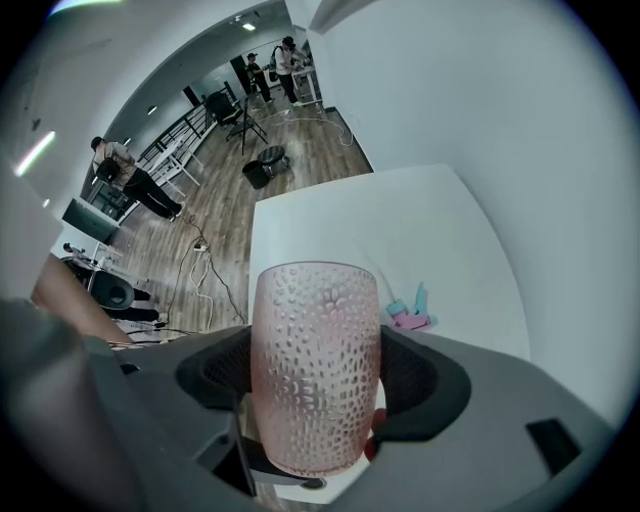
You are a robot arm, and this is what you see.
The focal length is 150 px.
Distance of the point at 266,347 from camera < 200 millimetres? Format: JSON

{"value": true}

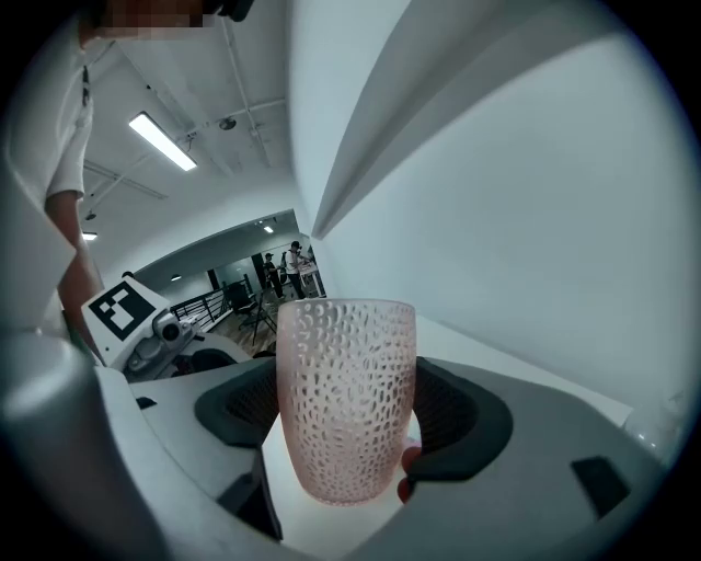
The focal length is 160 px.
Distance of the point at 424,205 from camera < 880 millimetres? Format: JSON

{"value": true}

